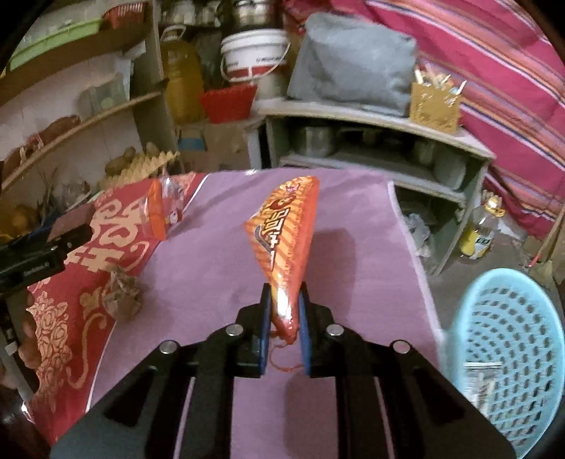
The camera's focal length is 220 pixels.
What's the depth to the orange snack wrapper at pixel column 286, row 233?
12.8 centimeters

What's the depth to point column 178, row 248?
26.0 centimeters

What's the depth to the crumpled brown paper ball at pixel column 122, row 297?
16.0 centimeters

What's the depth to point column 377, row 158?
74.9 centimeters

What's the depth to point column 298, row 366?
14.9 centimeters

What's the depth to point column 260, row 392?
13.3 centimeters

